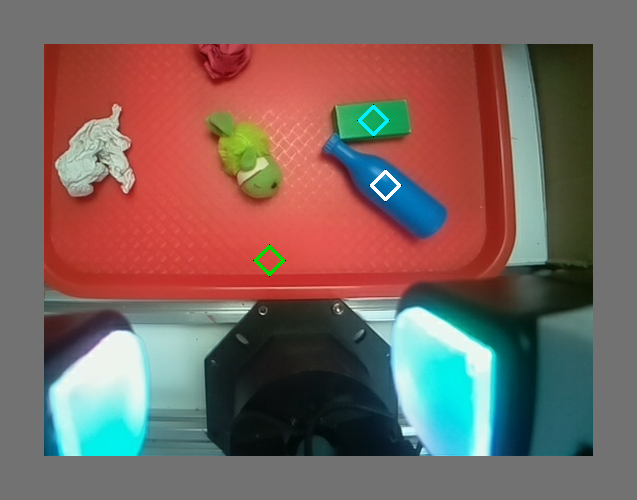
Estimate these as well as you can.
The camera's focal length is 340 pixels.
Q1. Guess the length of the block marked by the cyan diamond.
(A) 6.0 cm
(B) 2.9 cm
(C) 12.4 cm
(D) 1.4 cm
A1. A

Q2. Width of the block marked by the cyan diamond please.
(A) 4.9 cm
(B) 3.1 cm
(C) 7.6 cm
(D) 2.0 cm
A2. B

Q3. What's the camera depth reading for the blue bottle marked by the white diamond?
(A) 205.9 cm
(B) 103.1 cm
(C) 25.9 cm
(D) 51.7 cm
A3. C

